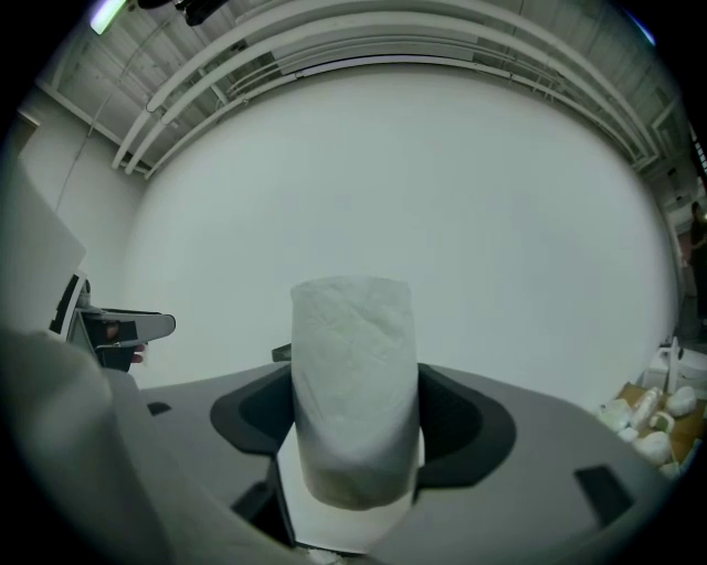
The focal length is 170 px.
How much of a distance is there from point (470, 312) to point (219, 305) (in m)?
0.674

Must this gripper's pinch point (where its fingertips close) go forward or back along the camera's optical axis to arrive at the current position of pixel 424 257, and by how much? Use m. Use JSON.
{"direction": "forward", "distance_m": 0.242}

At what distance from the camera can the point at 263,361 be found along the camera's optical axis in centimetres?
37.4

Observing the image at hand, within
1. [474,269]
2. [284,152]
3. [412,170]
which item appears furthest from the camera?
[284,152]

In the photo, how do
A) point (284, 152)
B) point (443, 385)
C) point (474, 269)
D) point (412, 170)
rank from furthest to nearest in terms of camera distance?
point (284, 152), point (412, 170), point (474, 269), point (443, 385)

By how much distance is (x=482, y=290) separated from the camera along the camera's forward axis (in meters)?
0.317

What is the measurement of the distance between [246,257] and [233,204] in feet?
0.817

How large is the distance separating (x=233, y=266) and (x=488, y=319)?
68.6 centimetres

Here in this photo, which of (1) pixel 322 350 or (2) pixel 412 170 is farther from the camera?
(2) pixel 412 170

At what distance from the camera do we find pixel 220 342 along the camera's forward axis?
407mm

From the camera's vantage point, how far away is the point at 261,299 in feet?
1.312

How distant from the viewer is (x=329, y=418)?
7.6 centimetres

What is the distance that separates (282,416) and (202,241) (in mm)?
721

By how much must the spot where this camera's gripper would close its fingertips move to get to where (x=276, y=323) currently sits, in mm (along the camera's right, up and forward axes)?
(-187, -52, 276)

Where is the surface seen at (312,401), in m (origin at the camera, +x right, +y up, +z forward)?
(-0.024, -0.067, 0.080)

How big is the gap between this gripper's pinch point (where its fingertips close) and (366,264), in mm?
278

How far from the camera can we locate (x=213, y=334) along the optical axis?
41.6 cm

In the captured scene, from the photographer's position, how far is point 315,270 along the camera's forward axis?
0.385 m

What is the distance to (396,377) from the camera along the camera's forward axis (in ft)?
0.276

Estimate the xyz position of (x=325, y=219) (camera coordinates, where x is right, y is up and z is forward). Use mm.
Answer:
(-76, 159, 404)

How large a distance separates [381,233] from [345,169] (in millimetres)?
238

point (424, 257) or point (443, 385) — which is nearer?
point (443, 385)

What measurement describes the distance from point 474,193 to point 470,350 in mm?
390

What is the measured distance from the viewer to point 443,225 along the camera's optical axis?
353 millimetres

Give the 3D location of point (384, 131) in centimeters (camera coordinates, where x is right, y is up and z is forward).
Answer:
(9.8, 49.7, 43.9)

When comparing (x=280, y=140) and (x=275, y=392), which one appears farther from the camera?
(x=280, y=140)

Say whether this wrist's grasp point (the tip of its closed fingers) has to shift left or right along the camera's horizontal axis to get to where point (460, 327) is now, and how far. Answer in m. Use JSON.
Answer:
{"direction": "right", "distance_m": 0.229}
